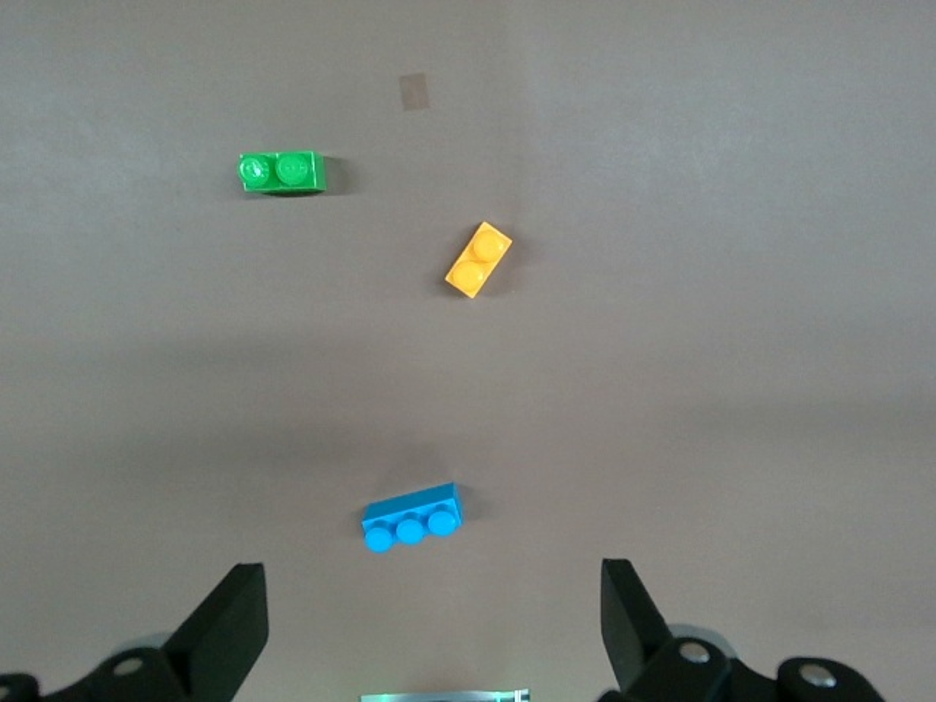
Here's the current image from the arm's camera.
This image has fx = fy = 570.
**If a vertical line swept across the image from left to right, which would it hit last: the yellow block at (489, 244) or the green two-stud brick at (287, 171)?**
The yellow block.

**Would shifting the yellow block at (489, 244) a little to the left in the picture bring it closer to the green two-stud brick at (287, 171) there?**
Yes.

